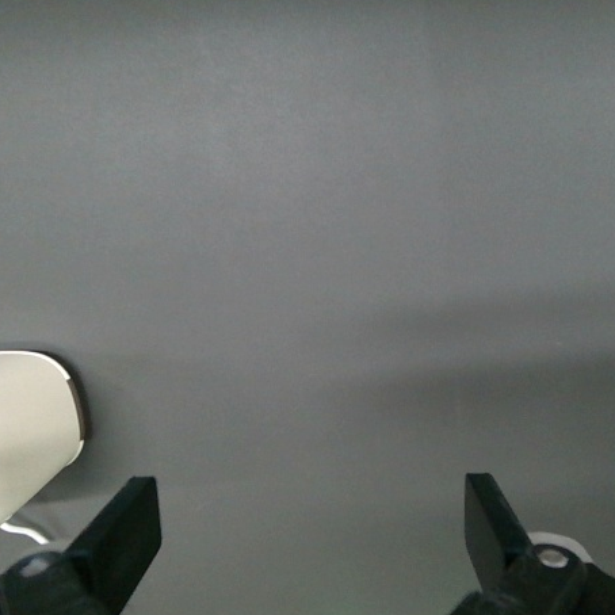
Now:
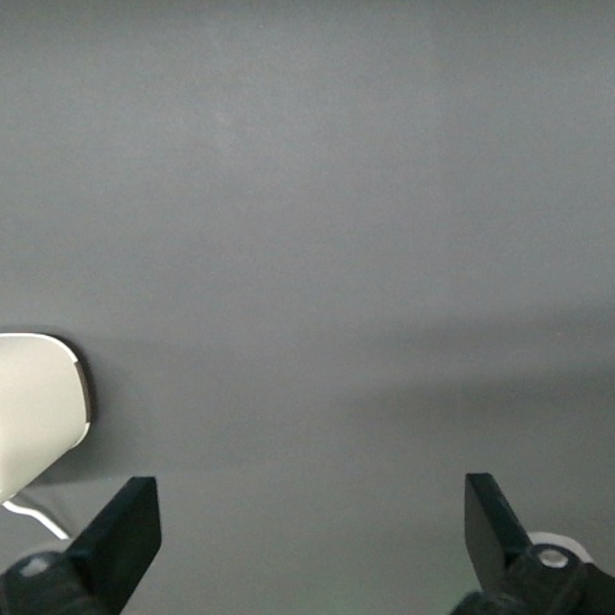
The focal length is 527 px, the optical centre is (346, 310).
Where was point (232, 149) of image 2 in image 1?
[224, 160]
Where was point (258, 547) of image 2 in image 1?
[257, 561]
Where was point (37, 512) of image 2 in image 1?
[32, 531]
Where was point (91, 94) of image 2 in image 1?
[78, 105]
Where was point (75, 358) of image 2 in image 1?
[67, 375]
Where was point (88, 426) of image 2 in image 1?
[82, 443]
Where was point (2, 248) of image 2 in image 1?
out of view
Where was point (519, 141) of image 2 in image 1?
[518, 149]
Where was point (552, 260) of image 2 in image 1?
[551, 270]
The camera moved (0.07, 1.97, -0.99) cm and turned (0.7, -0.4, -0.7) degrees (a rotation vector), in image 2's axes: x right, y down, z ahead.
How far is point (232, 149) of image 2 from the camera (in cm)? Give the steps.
In image 1: (224, 160)
Lens distortion: small
Corrected for the turn = (224, 160) rotated by (-0.7, 0.4, 0.7) degrees = (230, 166)
Parallax in y = 166 − 149 = 17 px
Pixels from centre = 166 − 310 = -144 px
Depth = (focal length × move down − pixels from centre × move ahead) / parallax = (527 × 1.97 − (-144) × (-0.99)) / 17 = (1038.19 − 142.56) / 17 = 895.63 / 17 = 52.7 cm
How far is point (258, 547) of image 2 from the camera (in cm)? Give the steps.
In image 1: (257, 561)
Lens distortion: small
Corrected for the turn = (257, 561) rotated by (-0.7, 0.4, 0.7) degrees = (257, 568)
Parallax in y = 568 − 547 = 21 px
Pixels from centre = 568 − 310 = 258 px
Depth = (focal length × move down − pixels from centre × move ahead) / parallax = (527 × 1.97 − 258 × (-0.99)) / 21 = (1038.19 − (-255.42)) / 21 = 1293.61 / 21 = 61.6 cm
